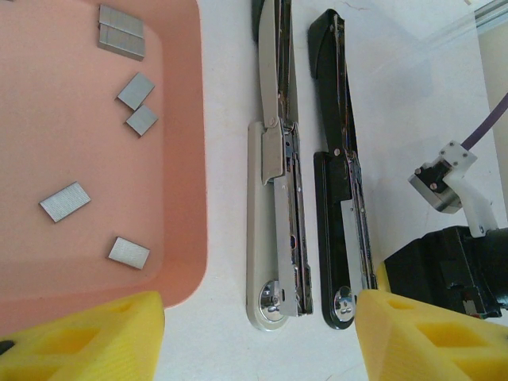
Operator: What's the camera depth reading for the staples near [64, 202]? Use centimeters. Digits only.
Robot: 16
Operator: What's the camera depth reading for the slim black-and-silver stapler near [334, 190]? Use centimeters. Digits only.
Robot: 27
Operator: What's the camera depth reading for the salmon-pink tray near [186, 159]? Use centimeters. Digits only.
Robot: 18
Operator: how far the salmon-pink tray near [186, 159] from the slim black-and-silver stapler near [334, 190]
Use centimeters. Digits only.
Robot: 15
